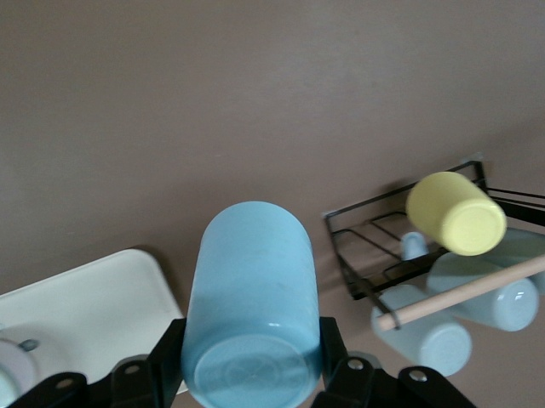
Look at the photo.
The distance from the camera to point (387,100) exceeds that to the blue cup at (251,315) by 30.5cm.
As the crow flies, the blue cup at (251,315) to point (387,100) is 38.7cm.
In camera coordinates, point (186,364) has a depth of 12.5cm.
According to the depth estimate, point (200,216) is 42.9cm from the camera.
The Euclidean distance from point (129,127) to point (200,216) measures 13.9cm.
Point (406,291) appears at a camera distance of 42.7cm.
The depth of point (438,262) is 39.0cm.
